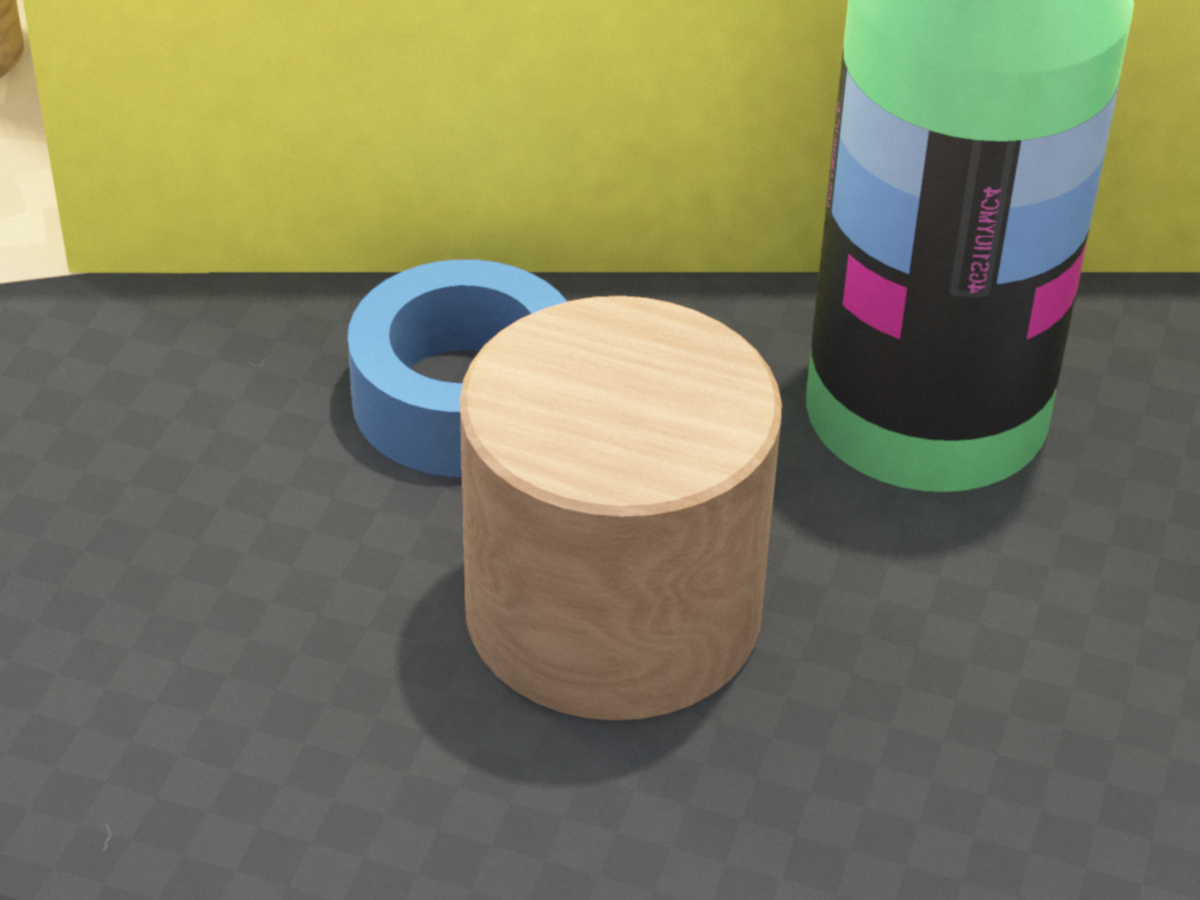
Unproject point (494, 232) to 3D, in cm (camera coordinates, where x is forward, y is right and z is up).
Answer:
(56.3, -2.4, 5.0)

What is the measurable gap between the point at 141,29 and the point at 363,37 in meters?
0.047

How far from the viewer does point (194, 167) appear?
54.8cm

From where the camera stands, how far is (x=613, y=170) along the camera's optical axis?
1.810 feet

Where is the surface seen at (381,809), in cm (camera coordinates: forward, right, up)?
(45.9, -4.1, -6.7)

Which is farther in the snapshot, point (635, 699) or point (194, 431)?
point (194, 431)

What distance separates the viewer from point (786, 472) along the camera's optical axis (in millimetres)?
526

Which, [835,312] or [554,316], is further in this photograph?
[835,312]

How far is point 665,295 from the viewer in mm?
567

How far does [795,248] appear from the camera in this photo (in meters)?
0.569

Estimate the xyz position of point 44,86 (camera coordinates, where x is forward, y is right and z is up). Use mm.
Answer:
(532, -120, 79)

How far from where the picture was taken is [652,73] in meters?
0.534

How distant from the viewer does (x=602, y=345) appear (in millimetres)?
465

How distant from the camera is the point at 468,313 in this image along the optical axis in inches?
21.44

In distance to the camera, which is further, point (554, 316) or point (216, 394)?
point (216, 394)

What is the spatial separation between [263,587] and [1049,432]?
174 millimetres

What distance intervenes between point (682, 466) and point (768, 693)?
0.204 ft

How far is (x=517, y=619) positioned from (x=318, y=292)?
0.132 m

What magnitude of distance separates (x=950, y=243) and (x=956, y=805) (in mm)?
108

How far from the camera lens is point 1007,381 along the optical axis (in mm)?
503

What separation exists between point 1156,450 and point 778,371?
0.084m
